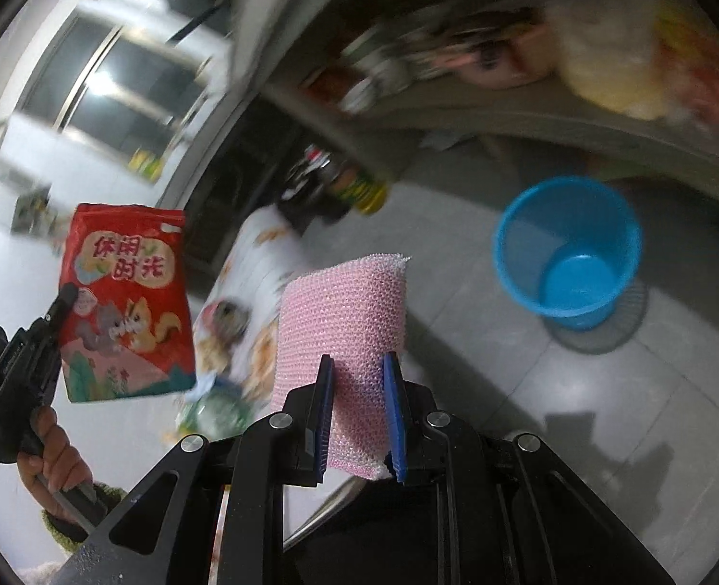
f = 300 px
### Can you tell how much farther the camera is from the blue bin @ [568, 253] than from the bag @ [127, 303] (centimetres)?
30.3 cm

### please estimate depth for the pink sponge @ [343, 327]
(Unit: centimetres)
14.5 cm

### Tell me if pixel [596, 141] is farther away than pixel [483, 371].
Nope

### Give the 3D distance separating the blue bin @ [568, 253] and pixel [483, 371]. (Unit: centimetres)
33.4 cm

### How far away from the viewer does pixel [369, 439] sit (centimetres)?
12.3 cm

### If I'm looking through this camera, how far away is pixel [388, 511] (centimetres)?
24.0 cm

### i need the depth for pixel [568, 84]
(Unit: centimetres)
24.7 cm

